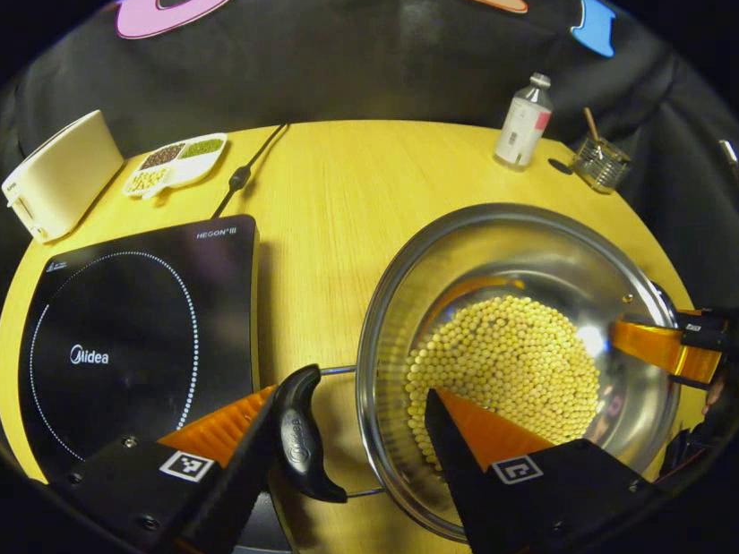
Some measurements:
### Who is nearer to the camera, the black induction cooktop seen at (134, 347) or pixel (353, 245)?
black induction cooktop seen at (134, 347)

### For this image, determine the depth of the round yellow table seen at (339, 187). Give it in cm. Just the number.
29.9

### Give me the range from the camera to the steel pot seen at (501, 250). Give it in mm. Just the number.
197

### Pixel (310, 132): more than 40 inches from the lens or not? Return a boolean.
False

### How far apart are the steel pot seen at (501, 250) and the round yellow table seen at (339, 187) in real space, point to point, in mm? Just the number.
187

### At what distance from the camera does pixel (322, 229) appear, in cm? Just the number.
25.9

